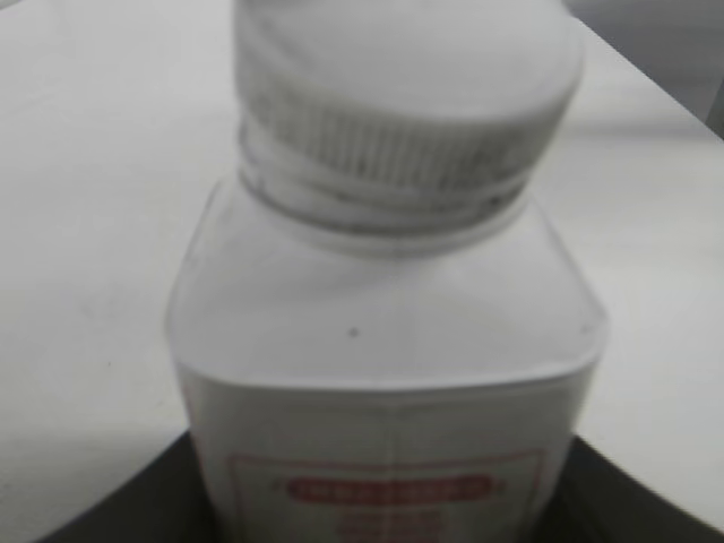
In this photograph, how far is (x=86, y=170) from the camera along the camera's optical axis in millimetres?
296

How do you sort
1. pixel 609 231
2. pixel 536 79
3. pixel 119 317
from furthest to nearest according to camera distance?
pixel 536 79 → pixel 609 231 → pixel 119 317

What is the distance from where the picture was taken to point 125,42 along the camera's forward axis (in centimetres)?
47.4

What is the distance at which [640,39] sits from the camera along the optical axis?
2.066ft

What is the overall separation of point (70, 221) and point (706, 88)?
27.32 inches

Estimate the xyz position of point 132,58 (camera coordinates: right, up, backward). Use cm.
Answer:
(-18.0, 15.3, -44.2)

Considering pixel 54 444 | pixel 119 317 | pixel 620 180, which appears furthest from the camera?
pixel 620 180

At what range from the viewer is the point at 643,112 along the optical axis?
1.260 feet

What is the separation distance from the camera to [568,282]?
0.231 metres

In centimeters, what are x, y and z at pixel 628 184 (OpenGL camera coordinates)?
(14.3, 3.7, -30.2)

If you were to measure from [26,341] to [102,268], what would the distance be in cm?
4.4

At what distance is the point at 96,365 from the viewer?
0.183m

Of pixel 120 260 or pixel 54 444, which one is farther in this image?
pixel 120 260

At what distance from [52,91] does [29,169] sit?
0.118 meters

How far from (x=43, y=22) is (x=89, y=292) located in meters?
0.419

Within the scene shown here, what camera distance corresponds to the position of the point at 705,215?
27.8 cm

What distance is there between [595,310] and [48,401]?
7.55 inches

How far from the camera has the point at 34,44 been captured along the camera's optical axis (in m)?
0.460

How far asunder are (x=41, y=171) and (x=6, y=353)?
14.0cm

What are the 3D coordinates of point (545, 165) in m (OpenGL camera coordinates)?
(0.105, 0.050, -0.319)

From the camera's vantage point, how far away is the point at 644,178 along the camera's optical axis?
0.309m

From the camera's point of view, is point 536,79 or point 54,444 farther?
point 536,79
